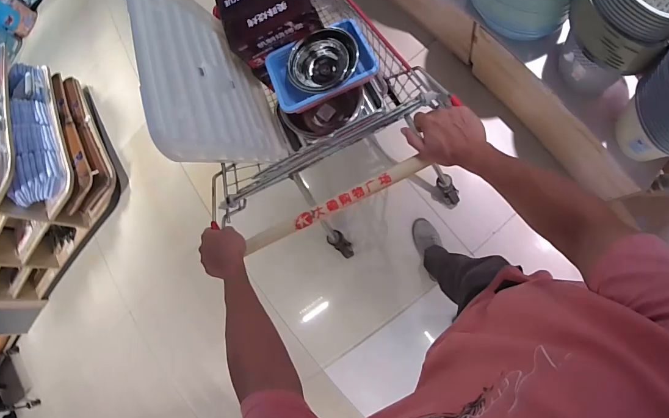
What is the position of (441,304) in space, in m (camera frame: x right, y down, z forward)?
(0.391, 0.365, 1.336)

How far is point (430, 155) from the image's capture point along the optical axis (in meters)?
0.563

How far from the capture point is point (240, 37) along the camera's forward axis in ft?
2.953

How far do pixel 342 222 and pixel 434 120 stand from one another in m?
1.045

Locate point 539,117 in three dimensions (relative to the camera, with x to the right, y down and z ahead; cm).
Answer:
(75.5, -32.3, 120.3)

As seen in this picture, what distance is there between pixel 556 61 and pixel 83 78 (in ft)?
9.952

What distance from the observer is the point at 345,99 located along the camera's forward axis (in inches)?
42.55

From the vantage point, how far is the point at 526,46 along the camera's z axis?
3.377 ft

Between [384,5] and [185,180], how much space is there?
1.325 metres

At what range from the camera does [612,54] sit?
2.175 feet

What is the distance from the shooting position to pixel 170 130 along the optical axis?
606 millimetres

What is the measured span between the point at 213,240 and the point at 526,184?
19.74 inches

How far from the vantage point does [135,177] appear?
189.4 cm

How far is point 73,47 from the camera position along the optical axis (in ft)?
7.491

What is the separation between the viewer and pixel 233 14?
2.873ft

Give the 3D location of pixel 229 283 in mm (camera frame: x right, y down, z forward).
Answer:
(-166, 119, 568)
